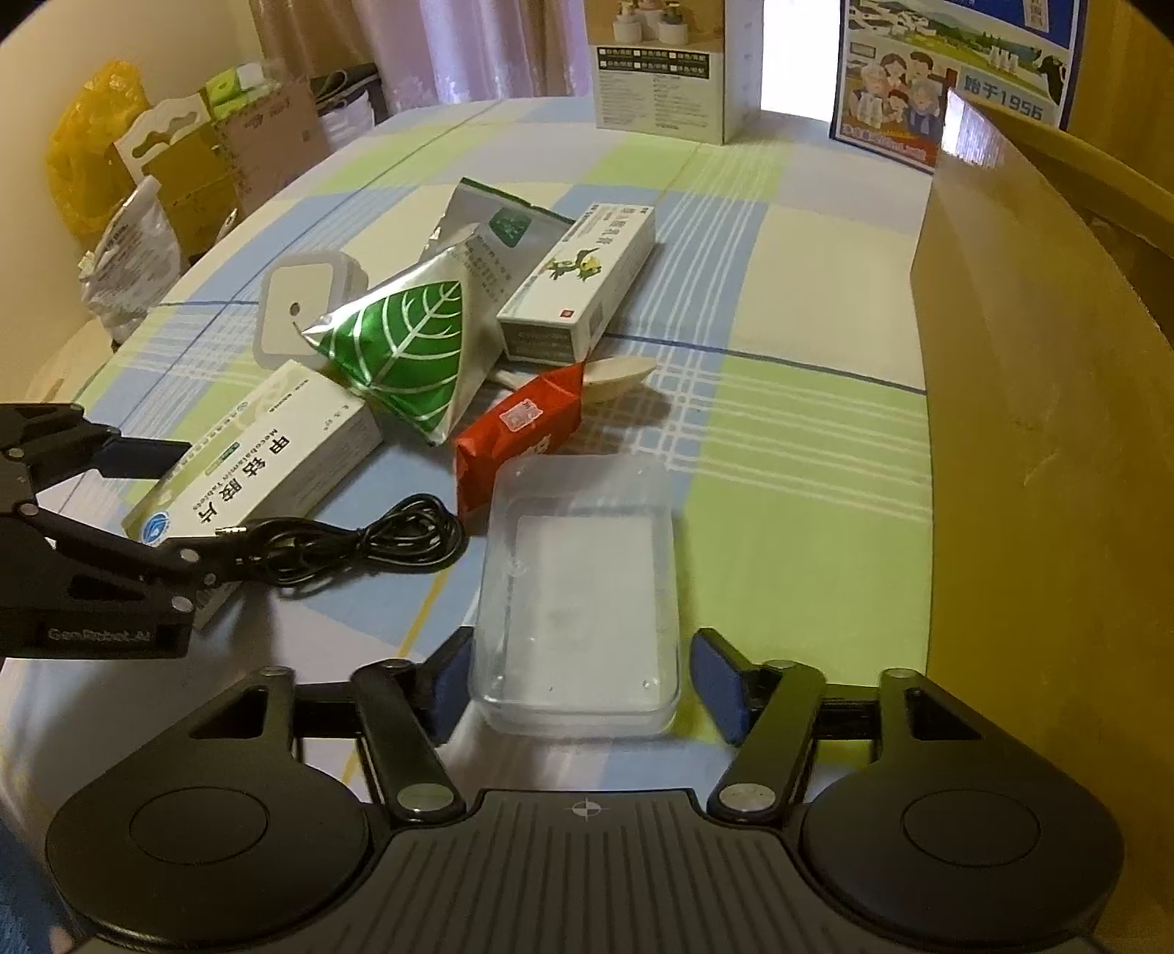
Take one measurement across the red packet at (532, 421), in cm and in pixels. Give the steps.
True size ≈ 5.6 cm
Edge pixels: (456, 481), (582, 382)
Size in pixels = √((582 - 456)² + (481 - 382)²) = 160 px
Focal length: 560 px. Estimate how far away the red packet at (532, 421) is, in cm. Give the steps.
Depth = focal length × true size / size in pixels = 560 × 5.6 / 160 = 19.6 cm
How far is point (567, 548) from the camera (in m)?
0.18
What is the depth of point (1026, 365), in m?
0.11
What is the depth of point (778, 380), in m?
0.23
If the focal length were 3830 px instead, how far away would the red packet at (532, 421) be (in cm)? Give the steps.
Depth = focal length × true size / size in pixels = 3830 × 5.6 / 160 = 134.1 cm
